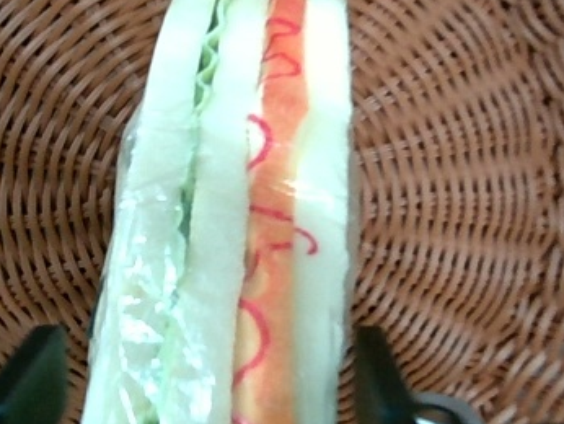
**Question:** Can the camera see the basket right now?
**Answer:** yes

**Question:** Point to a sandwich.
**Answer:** (224, 284)

